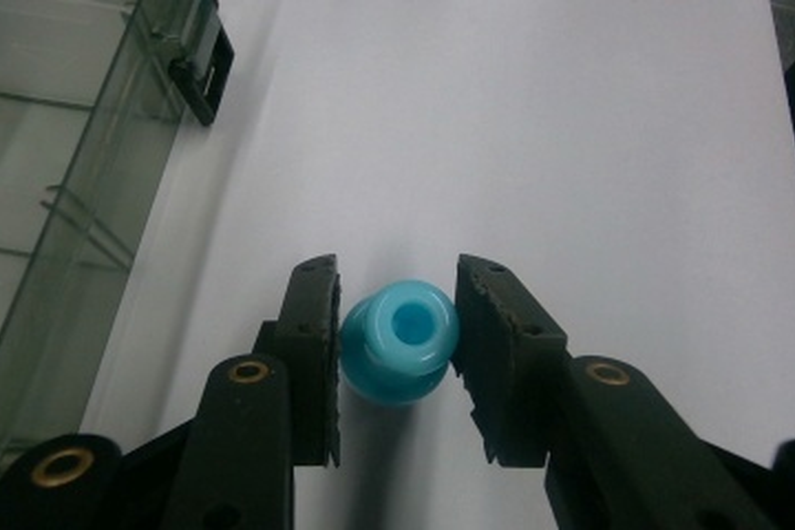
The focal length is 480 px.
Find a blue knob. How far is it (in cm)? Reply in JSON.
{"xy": [398, 334], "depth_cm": 8.4}
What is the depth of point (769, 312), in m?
0.141
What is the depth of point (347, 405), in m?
0.125
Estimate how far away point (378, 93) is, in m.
0.157
